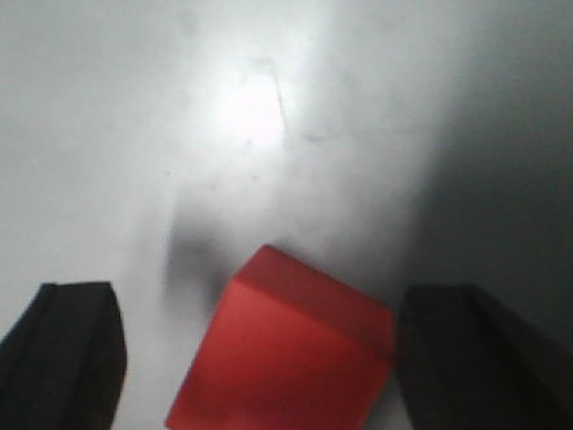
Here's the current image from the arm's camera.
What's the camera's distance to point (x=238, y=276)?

roughly 12.8 cm

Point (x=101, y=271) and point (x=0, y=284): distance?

roughly 2.9 cm

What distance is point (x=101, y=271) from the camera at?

roughly 16.9 cm

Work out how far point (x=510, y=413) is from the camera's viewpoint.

roughly 8.8 cm

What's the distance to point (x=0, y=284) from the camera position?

roughly 17.4 cm

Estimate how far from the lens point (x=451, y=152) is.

roughly 15.2 cm

